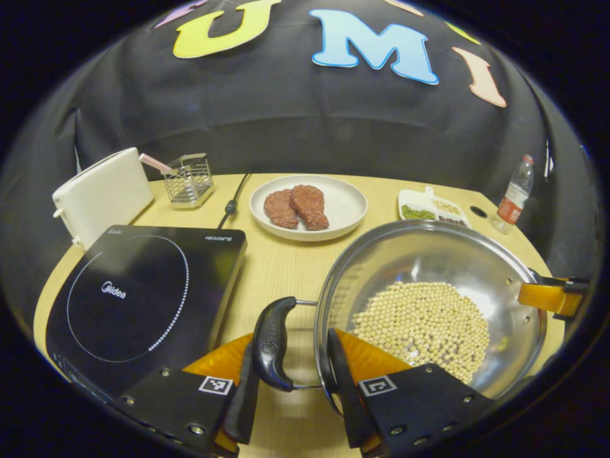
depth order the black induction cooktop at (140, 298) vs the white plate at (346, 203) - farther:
white plate
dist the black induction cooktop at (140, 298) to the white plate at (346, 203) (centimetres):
38
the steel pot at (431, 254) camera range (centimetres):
22
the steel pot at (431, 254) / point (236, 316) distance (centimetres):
25
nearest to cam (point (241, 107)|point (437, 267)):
point (437, 267)
